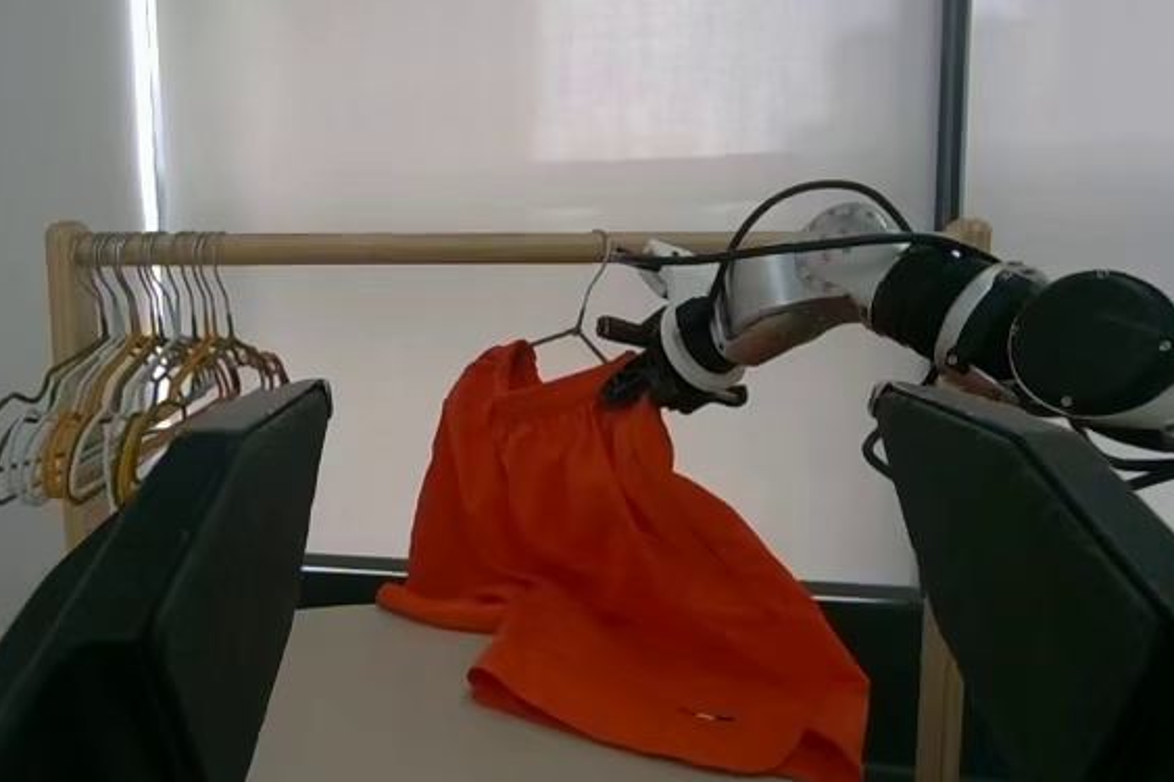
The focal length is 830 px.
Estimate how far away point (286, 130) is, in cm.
103.4
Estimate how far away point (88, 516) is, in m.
0.708
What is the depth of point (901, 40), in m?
0.962
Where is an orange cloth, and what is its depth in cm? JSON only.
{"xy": [653, 634], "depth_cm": 61.9}
